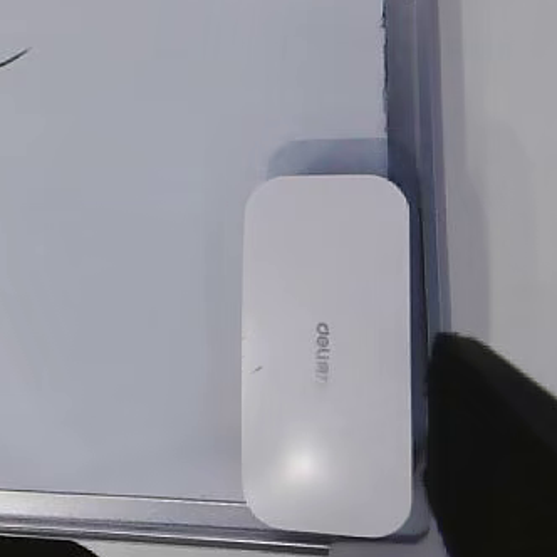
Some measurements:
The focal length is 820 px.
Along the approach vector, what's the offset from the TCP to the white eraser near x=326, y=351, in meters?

0.148

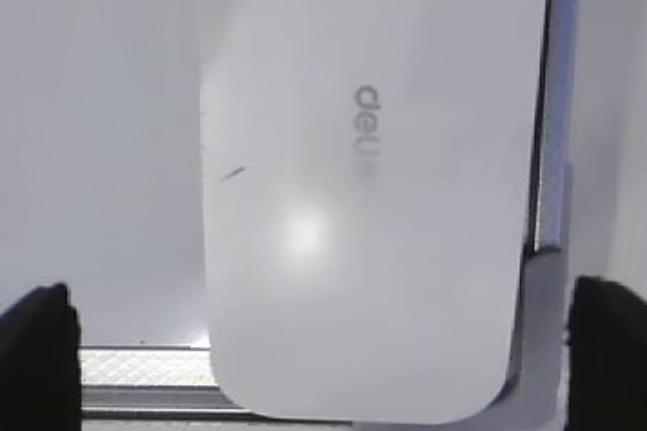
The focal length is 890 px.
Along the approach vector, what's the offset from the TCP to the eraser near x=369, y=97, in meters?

0.048

